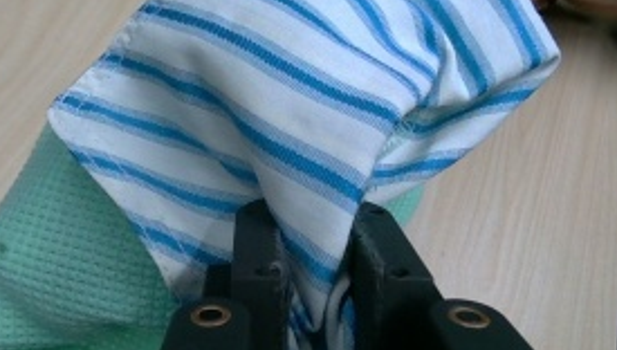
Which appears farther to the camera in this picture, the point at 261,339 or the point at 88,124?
the point at 88,124

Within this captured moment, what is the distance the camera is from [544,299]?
0.253 meters

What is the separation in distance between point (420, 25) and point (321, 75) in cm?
2.4

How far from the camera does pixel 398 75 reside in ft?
0.304

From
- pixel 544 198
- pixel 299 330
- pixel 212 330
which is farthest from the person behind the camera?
pixel 544 198

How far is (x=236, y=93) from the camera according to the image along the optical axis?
0.299ft

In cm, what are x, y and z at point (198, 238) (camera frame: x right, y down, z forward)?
(-2.4, 1.4, 10.3)

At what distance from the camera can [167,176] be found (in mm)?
101

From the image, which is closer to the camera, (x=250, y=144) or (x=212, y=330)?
(x=212, y=330)

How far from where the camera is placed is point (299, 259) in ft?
0.298

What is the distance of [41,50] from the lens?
0.871 ft

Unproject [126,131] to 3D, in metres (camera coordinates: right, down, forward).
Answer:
(-0.038, -0.009, 0.099)

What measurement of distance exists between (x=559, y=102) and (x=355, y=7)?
0.898ft

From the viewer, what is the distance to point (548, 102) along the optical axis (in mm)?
323

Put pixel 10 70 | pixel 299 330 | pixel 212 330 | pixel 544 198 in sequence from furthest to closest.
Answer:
1. pixel 544 198
2. pixel 10 70
3. pixel 299 330
4. pixel 212 330

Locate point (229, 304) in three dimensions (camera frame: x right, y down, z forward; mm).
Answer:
(-12, 20, 73)

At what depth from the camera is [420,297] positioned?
78mm

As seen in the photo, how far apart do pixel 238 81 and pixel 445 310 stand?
5.3 centimetres

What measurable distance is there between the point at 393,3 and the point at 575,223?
0.760 ft

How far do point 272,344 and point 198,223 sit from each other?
0.036 meters

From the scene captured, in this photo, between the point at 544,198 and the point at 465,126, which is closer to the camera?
the point at 465,126

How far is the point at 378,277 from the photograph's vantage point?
3.12 inches

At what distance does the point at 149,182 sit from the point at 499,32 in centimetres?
7.7
